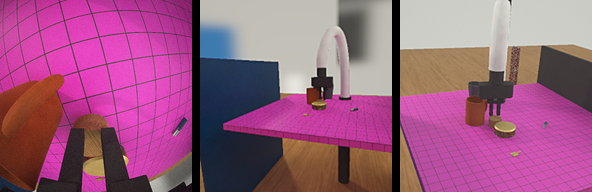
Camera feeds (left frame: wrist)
Relative to my fingertips, how far to the side is the battery (mm)? Tell me briefly.
=> My estimate is 206 mm to the right.
What's the approach-axis offset to the key from the fingertips (mm)? Tell me briefly.
=> Close to 30 mm.
how far is the key off the gripper line vertically in the hand cam
Measure in mm. Tell me briefly.
=> Moving 240 mm down aligns it.
Project the fingertip-to-battery vector onto the approach axis: how long is it (mm)? Tell me briefly.
=> Roughly 32 mm.
For the key, what's the left/right correction for the gripper (mm)? Tell me briefly.
=> 24 mm to the right.
